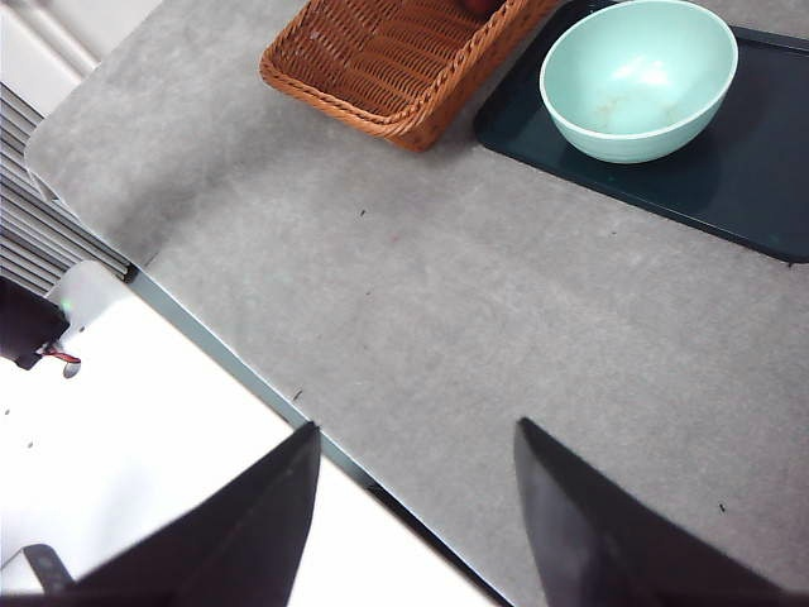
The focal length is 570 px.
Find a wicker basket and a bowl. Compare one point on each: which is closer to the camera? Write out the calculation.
Wicker basket: pixel (392, 68), depth ≈ 51.6 cm
Bowl: pixel (636, 79), depth ≈ 41.9 cm
Comparison: 41.9 < 51.6
Closer to the camera: bowl
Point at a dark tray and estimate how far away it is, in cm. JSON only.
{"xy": [737, 183], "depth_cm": 36.8}
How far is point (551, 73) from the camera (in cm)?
39.4
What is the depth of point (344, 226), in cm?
46.4
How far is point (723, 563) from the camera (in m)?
0.071
